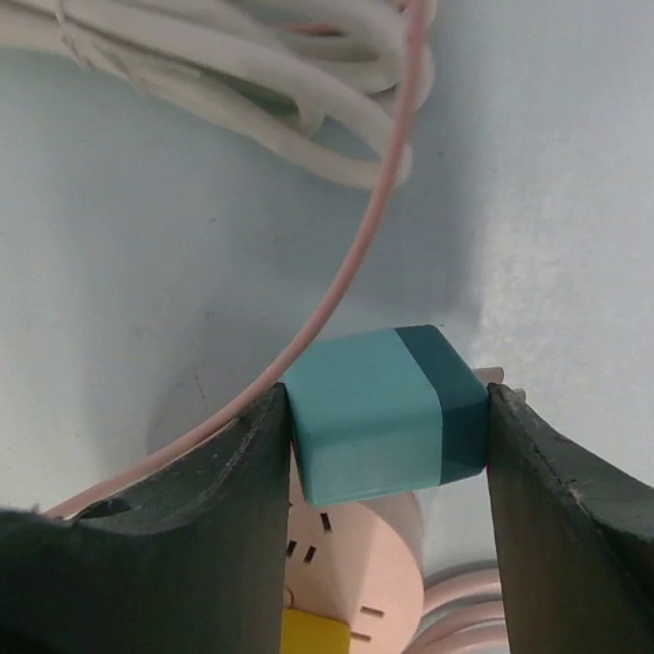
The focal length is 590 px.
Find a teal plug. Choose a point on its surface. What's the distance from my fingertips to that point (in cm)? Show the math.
Where the fingertips would meet: pixel (393, 397), depth ≈ 14.9 cm
Teal plug: pixel (384, 388), depth ≈ 13.5 cm
Ahead = object depth - fingertip depth = 13.5 - 14.9 = -1.4 cm
Right of the fingertips ≈ -0.2 cm
Down from the fingertips ≈ -0.4 cm
Total distance = √(ahead² + right² + down²) = √((-1.4)² + (-0.2)² + (-0.4)²) = 1.5 cm
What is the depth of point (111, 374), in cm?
19.0
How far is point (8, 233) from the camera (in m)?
0.170
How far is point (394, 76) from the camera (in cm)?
13.9
